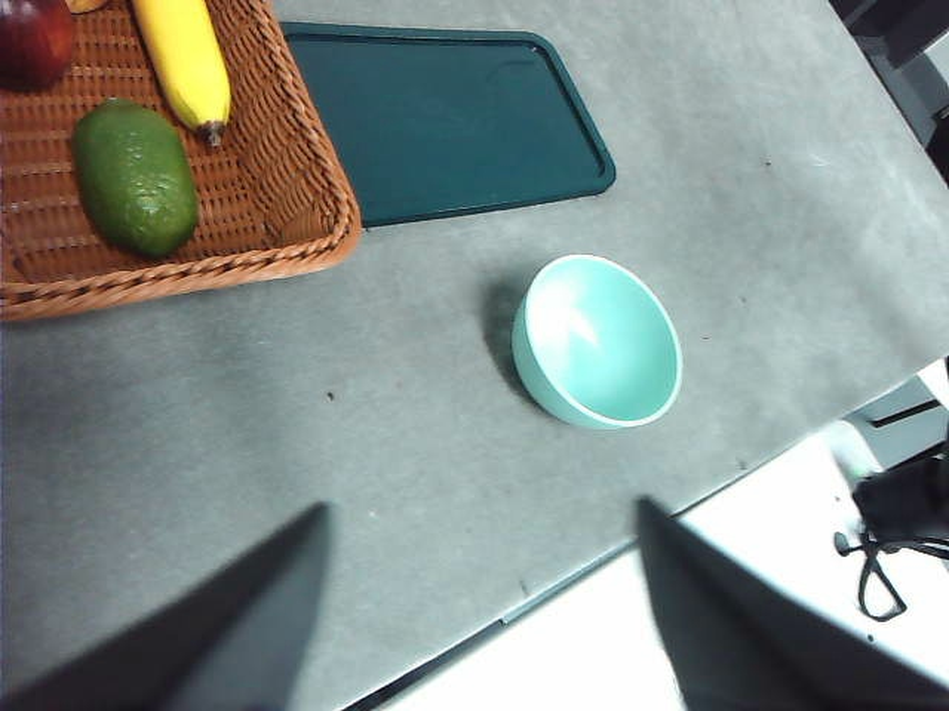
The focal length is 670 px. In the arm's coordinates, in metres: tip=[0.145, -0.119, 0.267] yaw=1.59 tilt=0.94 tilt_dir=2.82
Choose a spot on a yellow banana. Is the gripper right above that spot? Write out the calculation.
Yellow banana: at (175, 28)
Where the gripper would land: (271, 655)
Gap right in the image ≈ -0.108 m
Gap up in the image ≈ 0.312 m
Image right, in the arm's axes = (cos(yaw), sin(yaw)) = (cos(1.59), sin(1.59)) = (-0.019, 1.000)
Image up, in the arm's axes = (-sin(yaw), cos(yaw)) = (-1.000, -0.019)
Move = gap right × image right + gap up × image up = -0.108 × (-0.019, 1.000) + 0.312 × (-1.000, -0.019) = (-0.310, -0.114) m
Target = tip + move = (0.145, -0.119) + (-0.310, -0.114) = (-0.165, -0.233) m
Distance to move = √((-0.310)² + (-0.114)²) = 0.330 m
Lined up (within 0.02 m)? 0.330 ≥ 0.02, so no
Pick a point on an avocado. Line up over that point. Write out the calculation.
Avocado: at (137, 184)
Where the gripper would land: (271, 655)
Gap right in the image ≈ -0.101 m
Gap up in the image ≈ 0.195 m
Image right, in the arm's axes = (cos(yaw), sin(yaw)) = (cos(1.59), sin(1.59)) = (-0.019, 1.000)
Image up, in the arm's axes = (-sin(yaw), cos(yaw)) = (-1.000, -0.019)
Move = gap right × image right + gap up × image up = -0.101 × (-0.019, 1.000) + 0.195 × (-1.000, -0.019) = (-0.193, -0.105) m
Target = tip + move = (0.145, -0.119) + (-0.193, -0.105) = (-0.048, -0.224) m
Distance to move = √((-0.193)² + (-0.105)²) = 0.220 m
Lined up to begin with (within 0.02 m)? 0.220 ≥ 0.02, so no
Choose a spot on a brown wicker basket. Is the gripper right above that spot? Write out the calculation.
Brown wicker basket: at (278, 203)
Where the gripper would land: (271, 655)
Gap right in the image ≈ -0.036 m
Gap up in the image ≈ 0.239 m
Image right, in the arm's axes = (cos(yaw), sin(yaw)) = (cos(1.59), sin(1.59)) = (-0.019, 1.000)
Image up, in the arm's axes = (-sin(yaw), cos(yaw)) = (-1.000, -0.019)
Move = gap right × image right + gap up × image up = -0.036 × (-0.019, 1.000) + 0.239 × (-1.000, -0.019) = (-0.238, -0.041) m
Target = tip + move = (0.145, -0.119) + (-0.238, -0.041) = (-0.093, -0.160) m
Distance to move = √((-0.238)² + (-0.041)²) = 0.242 m
Lined up (within 0.02 m)? 0.242 ≥ 0.02, so no
